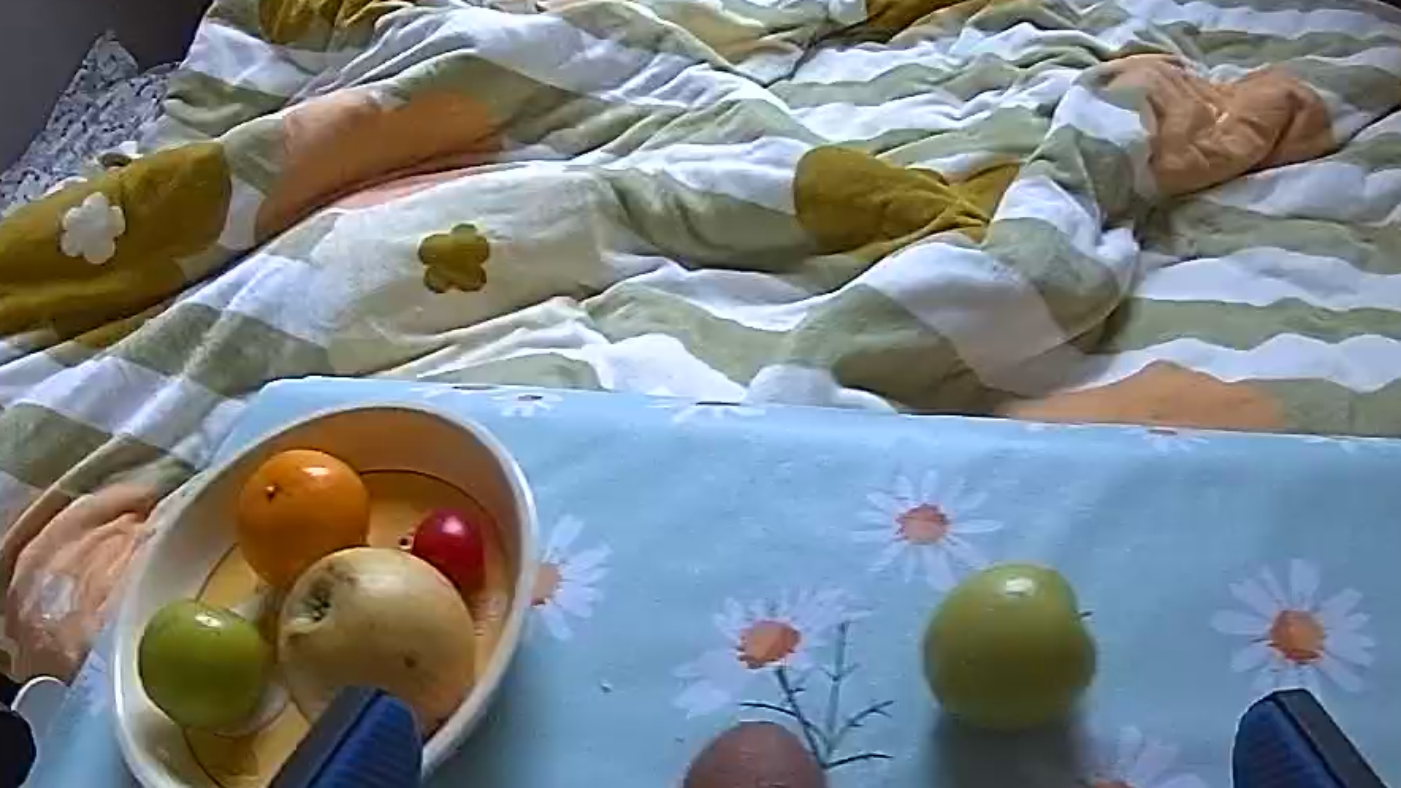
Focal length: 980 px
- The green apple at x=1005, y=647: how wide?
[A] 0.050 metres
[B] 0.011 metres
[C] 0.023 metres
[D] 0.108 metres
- A
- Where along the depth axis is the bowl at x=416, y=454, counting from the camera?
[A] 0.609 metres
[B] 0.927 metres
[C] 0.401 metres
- C
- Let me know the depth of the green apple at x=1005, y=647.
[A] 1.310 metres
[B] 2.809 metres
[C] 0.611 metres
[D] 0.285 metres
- D
